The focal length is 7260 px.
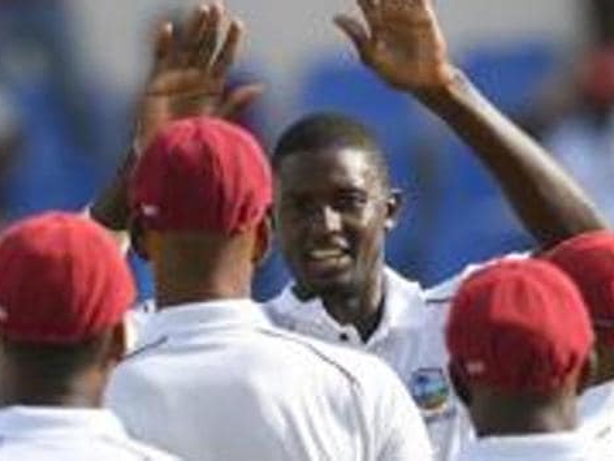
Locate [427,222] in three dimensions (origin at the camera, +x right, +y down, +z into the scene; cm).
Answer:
(41, -3, 2458)

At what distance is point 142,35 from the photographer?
25877 millimetres

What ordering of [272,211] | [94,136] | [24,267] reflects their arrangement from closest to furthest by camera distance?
[24,267] < [272,211] < [94,136]

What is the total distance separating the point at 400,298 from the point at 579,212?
67cm

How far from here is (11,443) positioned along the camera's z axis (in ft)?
35.1

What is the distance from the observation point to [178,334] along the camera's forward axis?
11977 mm

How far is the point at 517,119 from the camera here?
2461 cm

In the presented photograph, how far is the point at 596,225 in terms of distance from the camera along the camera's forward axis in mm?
13530

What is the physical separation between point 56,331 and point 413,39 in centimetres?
259

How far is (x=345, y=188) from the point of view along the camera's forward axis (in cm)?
1413

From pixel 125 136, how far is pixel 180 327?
12.5m

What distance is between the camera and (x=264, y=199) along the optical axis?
475 inches

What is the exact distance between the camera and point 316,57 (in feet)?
84.6

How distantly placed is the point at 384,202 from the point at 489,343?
350 cm

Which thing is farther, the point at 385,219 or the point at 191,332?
the point at 385,219

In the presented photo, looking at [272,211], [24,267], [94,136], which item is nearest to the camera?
[24,267]

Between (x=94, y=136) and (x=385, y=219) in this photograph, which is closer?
(x=385, y=219)

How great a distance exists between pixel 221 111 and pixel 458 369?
2.84m

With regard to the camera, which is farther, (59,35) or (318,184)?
(59,35)

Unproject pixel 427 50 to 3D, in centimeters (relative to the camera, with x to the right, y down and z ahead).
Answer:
(22, -33, 1319)

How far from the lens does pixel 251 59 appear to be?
84.3ft

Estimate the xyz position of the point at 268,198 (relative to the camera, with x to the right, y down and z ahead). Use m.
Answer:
(-0.06, -0.05, 12.12)

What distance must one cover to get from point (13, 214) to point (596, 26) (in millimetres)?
2372
